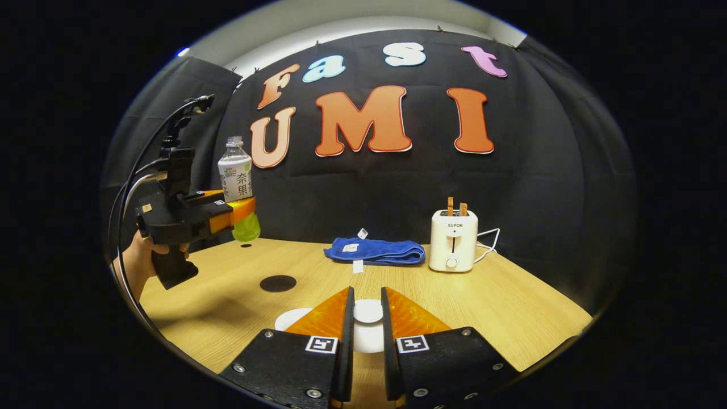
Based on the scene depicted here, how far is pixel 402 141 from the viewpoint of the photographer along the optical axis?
0.57m

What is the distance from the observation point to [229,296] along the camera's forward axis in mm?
269

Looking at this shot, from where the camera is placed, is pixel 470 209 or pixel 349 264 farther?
pixel 470 209

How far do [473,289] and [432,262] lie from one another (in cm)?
14.3

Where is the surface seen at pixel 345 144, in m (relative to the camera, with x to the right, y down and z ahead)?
(-0.074, -0.273, 0.630)

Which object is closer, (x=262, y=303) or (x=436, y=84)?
(x=262, y=303)

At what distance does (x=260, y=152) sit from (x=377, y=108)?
58.4 centimetres

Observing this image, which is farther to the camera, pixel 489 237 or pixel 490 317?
pixel 489 237

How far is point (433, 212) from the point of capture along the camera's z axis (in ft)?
1.94

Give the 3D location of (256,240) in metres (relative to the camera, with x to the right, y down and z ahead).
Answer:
(-0.540, 0.171, 0.778)

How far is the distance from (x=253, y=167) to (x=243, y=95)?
0.67 meters

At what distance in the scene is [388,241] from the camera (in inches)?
25.90

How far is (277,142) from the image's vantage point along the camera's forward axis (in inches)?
27.41

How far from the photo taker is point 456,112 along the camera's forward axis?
0.49 meters

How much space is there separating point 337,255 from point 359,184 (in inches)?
11.36

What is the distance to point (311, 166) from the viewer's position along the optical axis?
2.203 feet

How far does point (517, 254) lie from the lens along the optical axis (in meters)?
0.48

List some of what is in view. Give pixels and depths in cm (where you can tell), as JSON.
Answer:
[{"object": "white saucer", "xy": [291, 318]}, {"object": "dark round coaster", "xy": [278, 283], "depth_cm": 36.5}, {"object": "teacup", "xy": [369, 339]}]
